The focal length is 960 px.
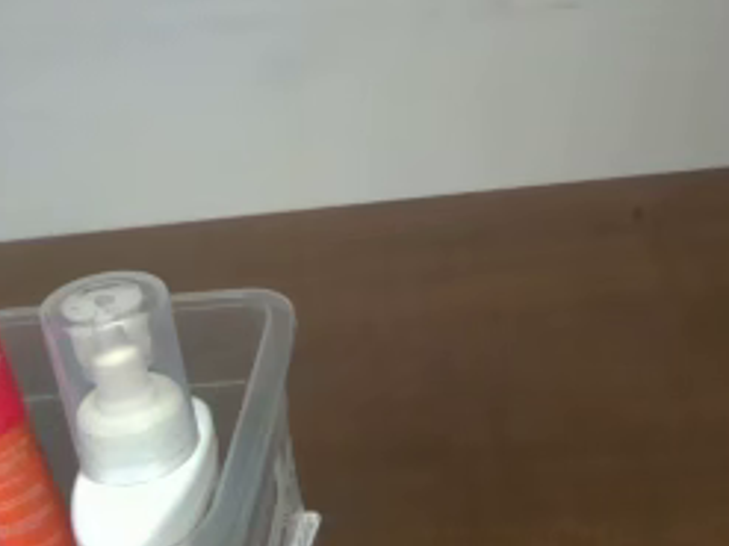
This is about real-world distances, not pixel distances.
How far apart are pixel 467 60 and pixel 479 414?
0.887 feet

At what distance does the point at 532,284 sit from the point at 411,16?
0.631 ft

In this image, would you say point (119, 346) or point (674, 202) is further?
point (674, 202)

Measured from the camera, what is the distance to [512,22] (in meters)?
0.587

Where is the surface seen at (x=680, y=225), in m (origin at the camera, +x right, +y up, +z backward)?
(0.184, 0.027, -0.547)

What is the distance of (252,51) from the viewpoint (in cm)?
60.6

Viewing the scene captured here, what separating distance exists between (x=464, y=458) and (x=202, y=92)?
333mm

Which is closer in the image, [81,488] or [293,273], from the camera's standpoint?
[81,488]

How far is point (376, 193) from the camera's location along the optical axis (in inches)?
25.30

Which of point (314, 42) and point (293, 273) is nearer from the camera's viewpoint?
point (293, 273)

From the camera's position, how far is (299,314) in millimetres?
514

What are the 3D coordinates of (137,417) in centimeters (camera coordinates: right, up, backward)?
(-5.6, -3.6, -24.0)

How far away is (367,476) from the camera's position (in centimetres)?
38.6

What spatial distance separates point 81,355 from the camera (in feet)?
0.785

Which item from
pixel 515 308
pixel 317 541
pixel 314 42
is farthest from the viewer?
pixel 314 42

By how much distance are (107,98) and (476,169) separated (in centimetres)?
24.1

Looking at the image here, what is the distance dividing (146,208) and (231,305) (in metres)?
0.357

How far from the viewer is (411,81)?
1.995ft

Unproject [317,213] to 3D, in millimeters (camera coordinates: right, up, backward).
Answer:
(-30, 39, -636)

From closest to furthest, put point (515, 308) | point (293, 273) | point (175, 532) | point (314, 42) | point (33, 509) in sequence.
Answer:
point (175, 532)
point (33, 509)
point (515, 308)
point (293, 273)
point (314, 42)

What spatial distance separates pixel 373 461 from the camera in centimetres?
39.3

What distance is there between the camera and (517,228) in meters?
0.572

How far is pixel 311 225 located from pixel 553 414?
10.19 inches
